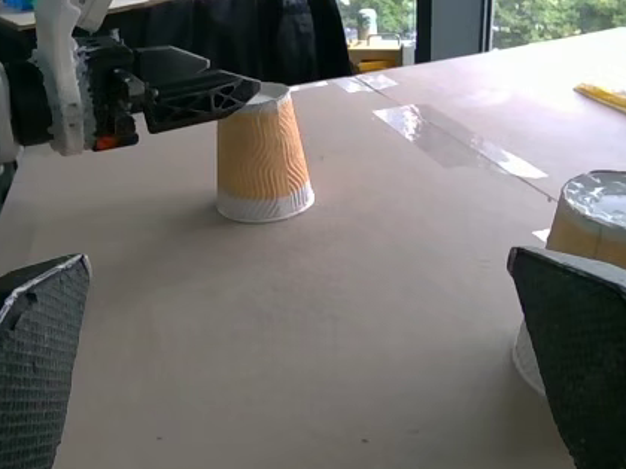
1. Point (383, 353) is how far from the camera?
(1) 70 cm
(2) 46 cm
(3) 20 cm
(4) 30 cm
4
2. Point (432, 383) is how far from the camera?
(1) 45 cm
(2) 72 cm
(3) 28 cm
3
3. Point (78, 297) is how far from the camera?
(1) 6 cm
(2) 9 cm
2
4. Point (8, 151) is how far from the camera?
(1) 31 cm
(2) 60 cm
(3) 225 cm
(4) 116 cm
1
5. Point (210, 200) is how far from the camera?
(1) 103 cm
(2) 47 cm
2
6. Point (236, 387) is how far from the camera?
(1) 131 cm
(2) 62 cm
(3) 14 cm
(4) 29 cm
4
7. If you stretched a string from point (210, 200) straight to point (8, 151), how long would it be?
(1) 19 cm
(2) 11 cm
1
8. What distance separates point (127, 134) from the camera?
(1) 94 cm
(2) 156 cm
(3) 56 cm
(4) 34 cm
4
